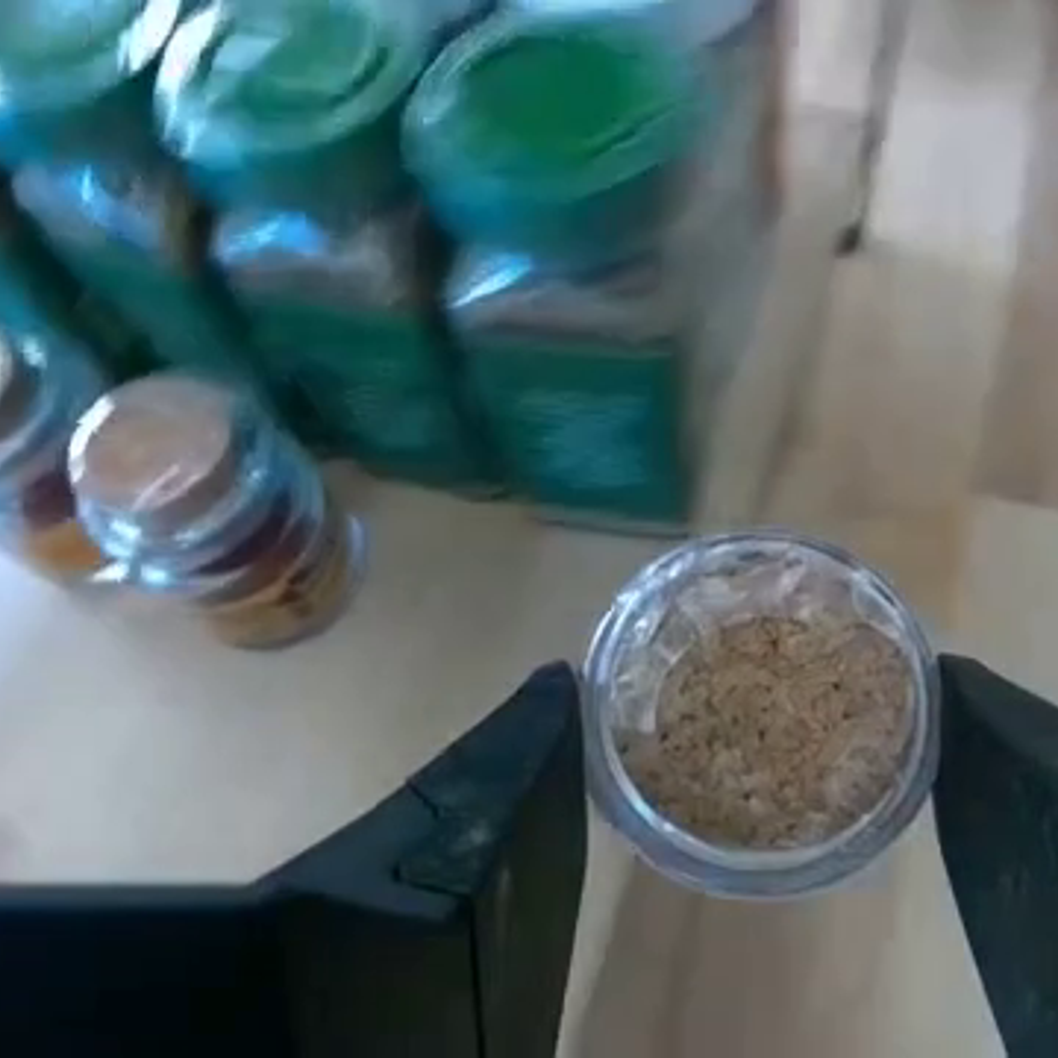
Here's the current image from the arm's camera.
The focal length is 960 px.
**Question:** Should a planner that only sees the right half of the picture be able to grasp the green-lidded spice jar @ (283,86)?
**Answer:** no

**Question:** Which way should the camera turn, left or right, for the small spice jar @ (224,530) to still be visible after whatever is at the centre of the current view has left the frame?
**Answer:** left

